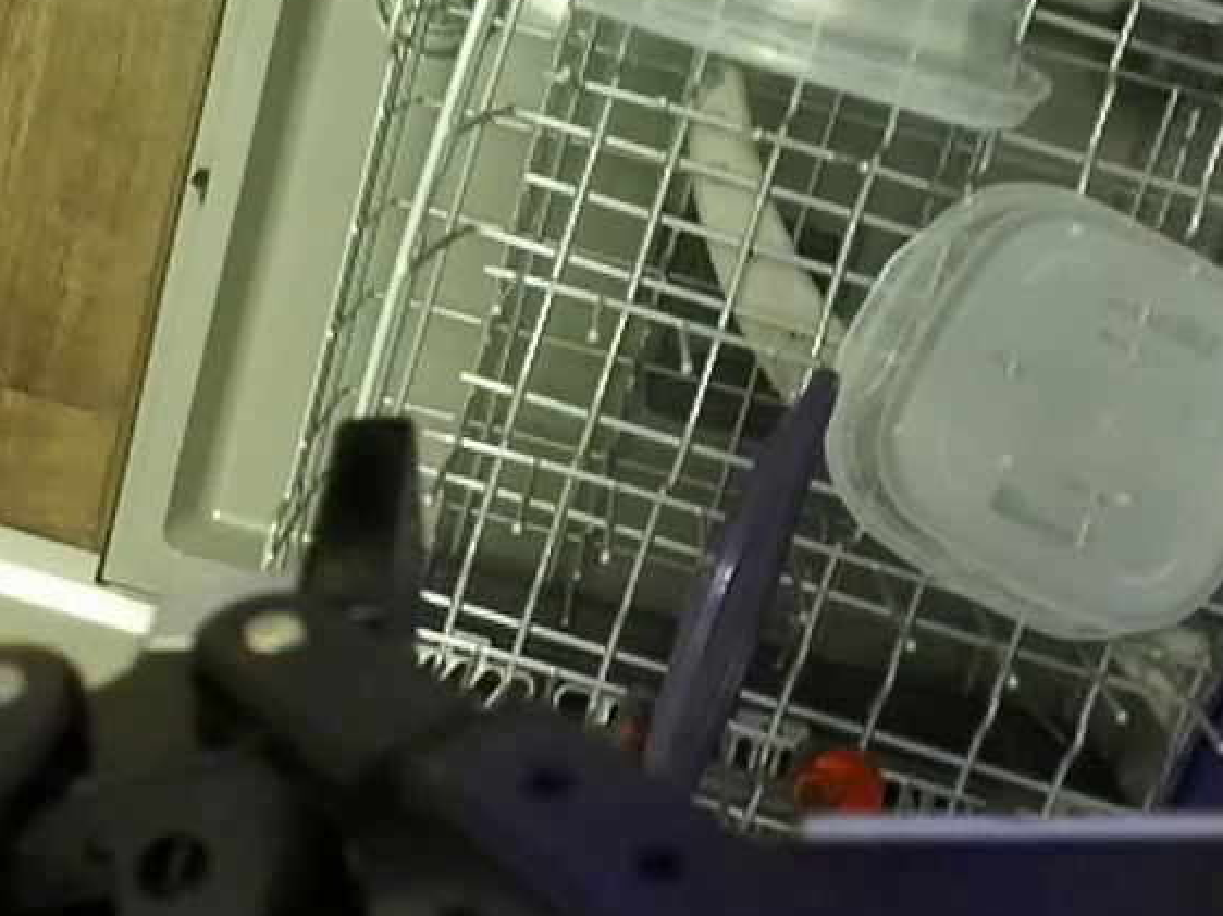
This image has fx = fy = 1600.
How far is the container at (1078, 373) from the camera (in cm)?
57.8
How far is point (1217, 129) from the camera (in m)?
0.667
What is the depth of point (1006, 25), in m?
0.502
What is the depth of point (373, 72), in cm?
103.3
